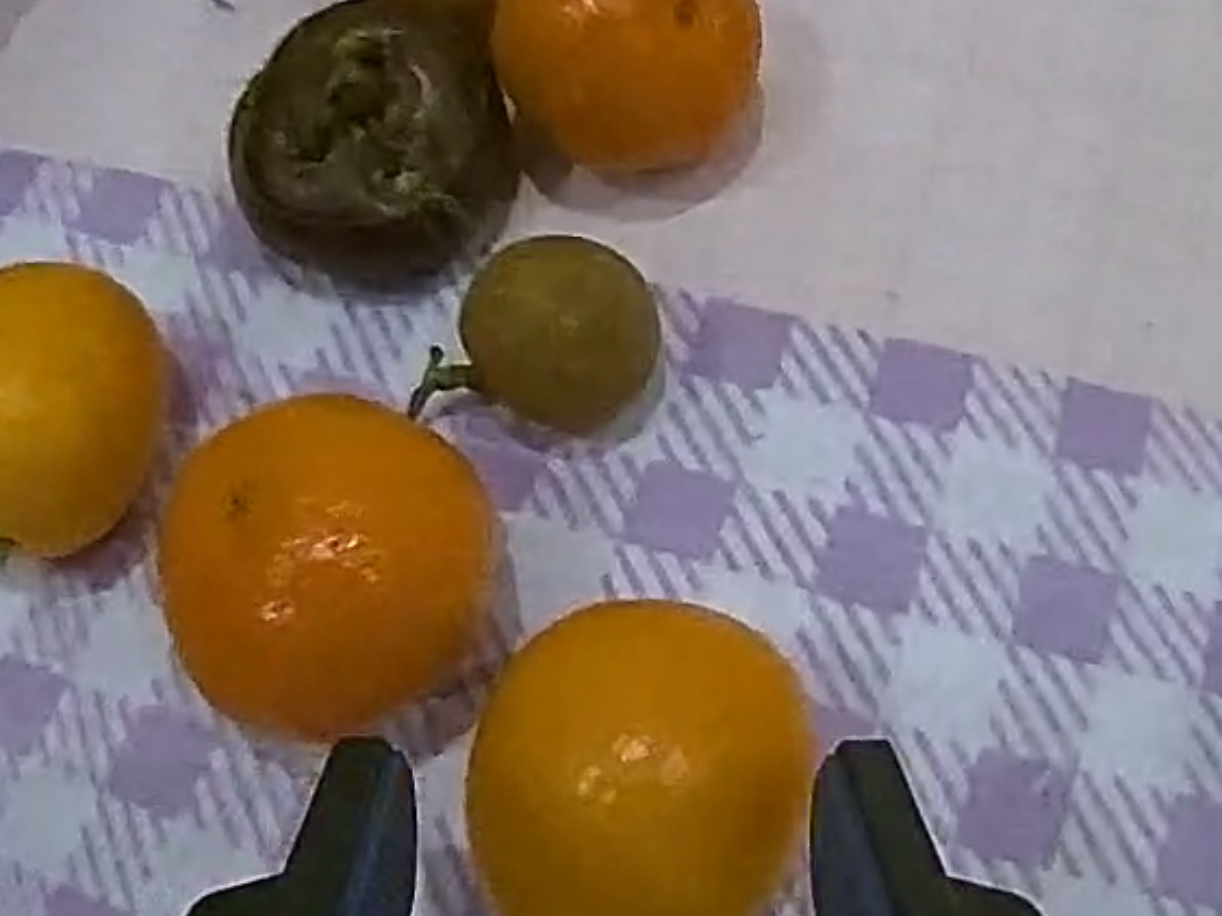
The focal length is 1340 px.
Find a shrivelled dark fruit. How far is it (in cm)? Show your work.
Position in the image: (370, 137)
Edge pixels: (239, 199), (498, 92)
Apparent span = √((498 - 239)² + (199 - 92)²) = 280 px
True span ≈ 3.9 cm
Distance = focal length × true span / apparent span = 1340 × 3.9 / 280 = 18.7 cm
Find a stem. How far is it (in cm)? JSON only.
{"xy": [448, 378], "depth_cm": 17.2}
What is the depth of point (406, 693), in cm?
14.5
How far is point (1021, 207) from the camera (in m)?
0.183
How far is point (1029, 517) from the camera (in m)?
0.162
